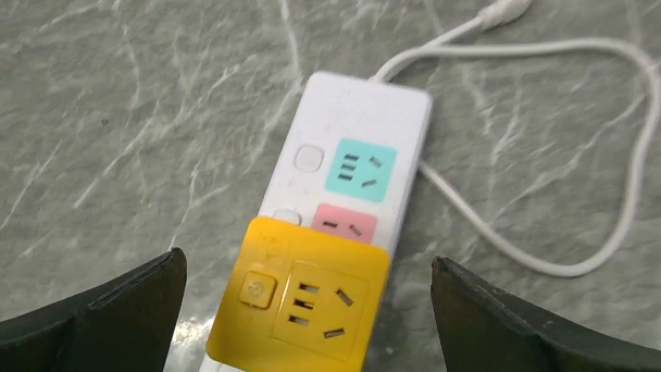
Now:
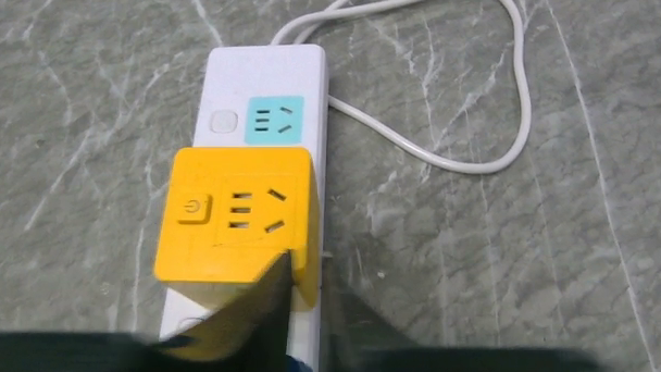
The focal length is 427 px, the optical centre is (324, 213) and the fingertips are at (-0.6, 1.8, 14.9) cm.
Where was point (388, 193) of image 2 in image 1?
[422, 264]
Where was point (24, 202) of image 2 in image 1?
[78, 179]
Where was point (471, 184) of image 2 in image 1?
[513, 278]
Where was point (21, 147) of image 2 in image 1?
[87, 122]
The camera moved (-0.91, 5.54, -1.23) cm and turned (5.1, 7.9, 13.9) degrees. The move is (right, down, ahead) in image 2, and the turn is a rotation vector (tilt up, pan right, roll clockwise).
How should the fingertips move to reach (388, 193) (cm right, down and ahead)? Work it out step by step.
Match in image 1: (422, 264)
Lens distortion: small
With the camera's turn undone = (422, 264) rotated by (-5.1, -7.9, -13.9) degrees = (377, 283)
Shift in y = 283 - 193 = 90 px
Pixels from centre = 283 - 213 = 70 px
Depth = (focal length × move down - pixels from centre × move ahead) / shift = (427 × 5.54 - 70 × (-1.23)) / 90 = (2365.58 - (-86.1)) / 90 = 2451.68 / 90 = 27.2 cm
Right of the camera = (x - centre x) × depth / focal length = (388 - 324) × 27.2 / 427 = 4.1 cm
Down from the camera = (y - centre y) × depth / focal length = (193 - 213) × 27.2 / 427 = -1.3 cm
Offset = (right, down, depth) - fingertips = (4.1, -1.3, 27.2) - (-0.6, 1.8, 14.9) = (4.7, -3.1, 12.3) cm
If I closed now, would that point be between the fingertips? no
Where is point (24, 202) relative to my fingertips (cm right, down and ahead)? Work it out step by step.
Match in image 1: (78, 179)
Lens distortion: small
With the camera's turn undone = (78, 179) rotated by (-5.1, -7.9, -13.9) degrees = (-5, 289)
Shift in y = 289 - 202 = 87 px
Pixels from centre = 289 - 213 = 76 px
Depth = (focal length × move down - pixels from centre × move ahead) / shift = (427 × 5.54 - 76 × (-1.23)) / 87 = (2365.58 - (-93.48)) / 87 = 2459.06 / 87 = 28.3 cm
Right of the camera ≈ -20.2 cm
Down from the camera ≈ -0.7 cm
Offset = (right, down, depth) - fingertips = (-20.2, -0.7, 28.3) - (-0.6, 1.8, 14.9) = (-19.6, -2.5, 13.4) cm
If I closed now, would that point be between the fingertips? no
